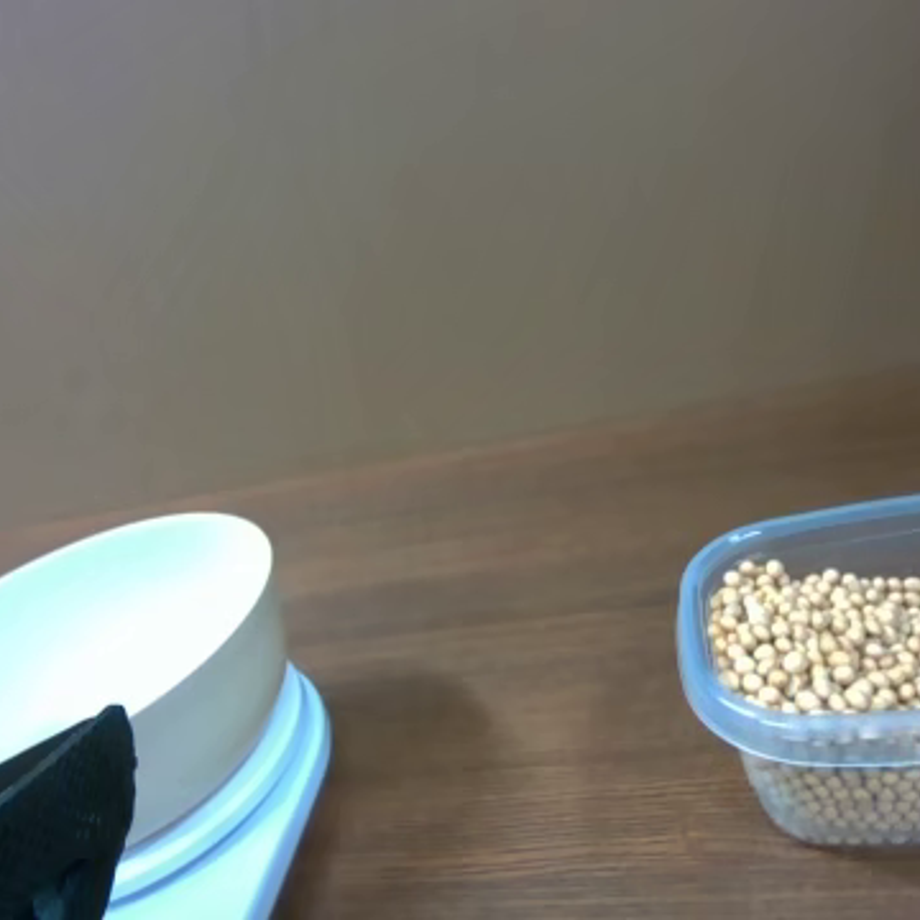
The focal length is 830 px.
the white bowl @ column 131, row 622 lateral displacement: Left 19.6 centimeters
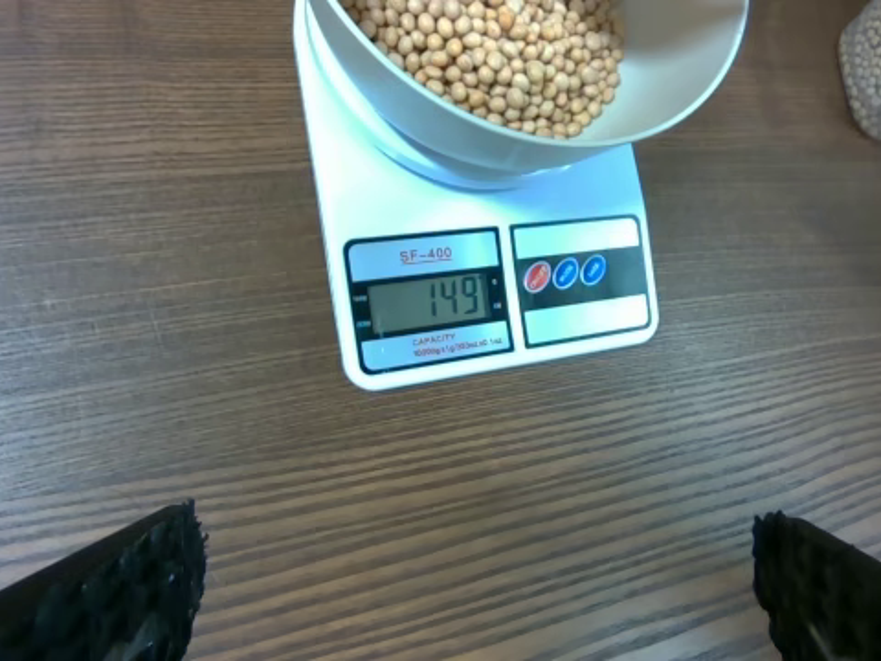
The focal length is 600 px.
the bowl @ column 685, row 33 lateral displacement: Right 7.8 centimeters
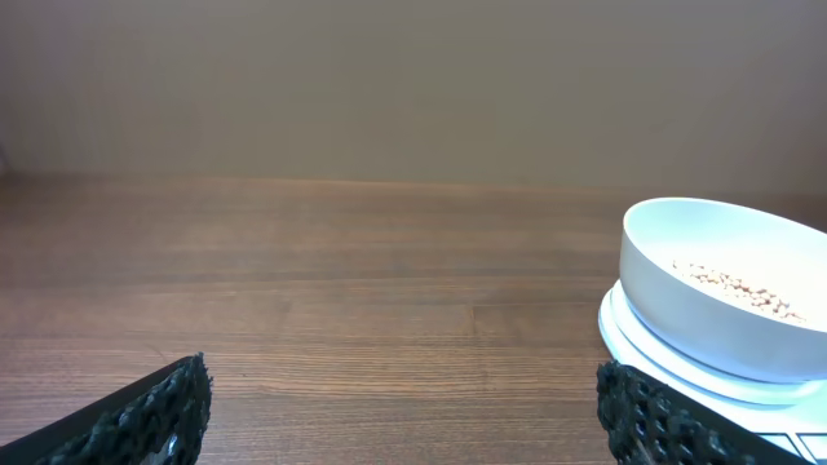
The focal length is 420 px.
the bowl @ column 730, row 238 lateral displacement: Right 27.2 centimeters
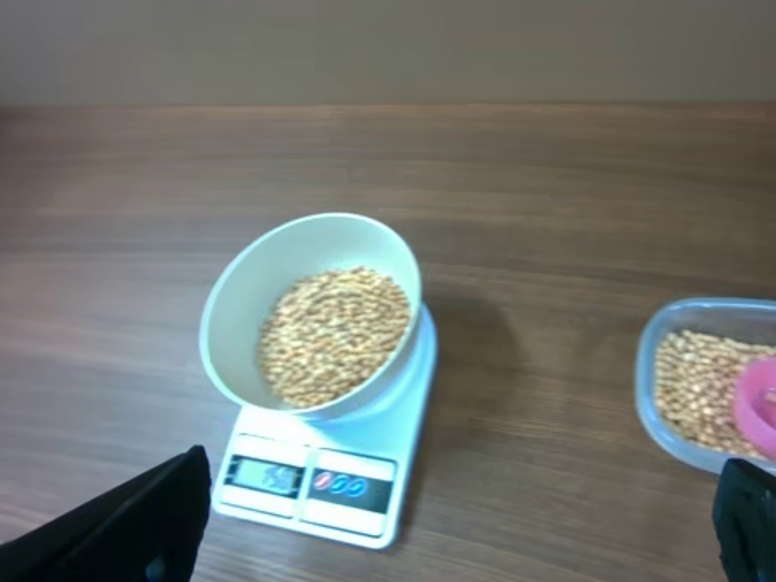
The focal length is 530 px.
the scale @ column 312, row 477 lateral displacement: Left 11.8 centimeters
